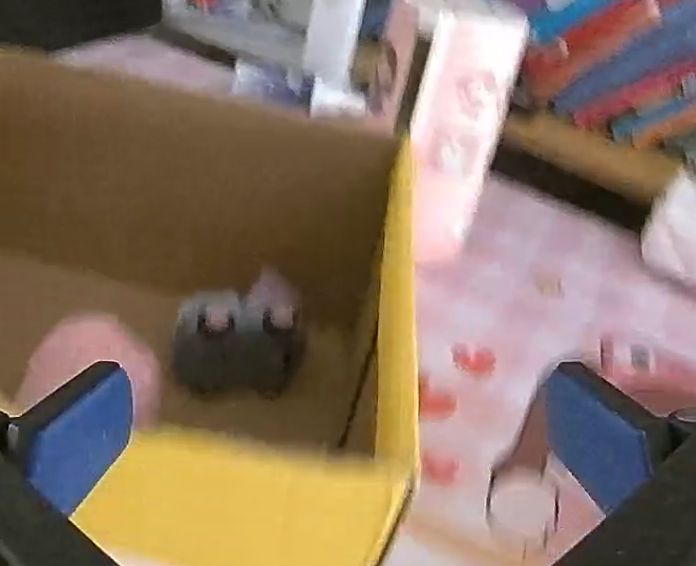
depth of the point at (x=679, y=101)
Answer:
24.5 inches
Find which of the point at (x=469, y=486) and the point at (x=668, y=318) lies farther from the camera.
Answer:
The point at (x=668, y=318)
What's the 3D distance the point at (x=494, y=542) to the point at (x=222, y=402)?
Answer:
5.4 inches
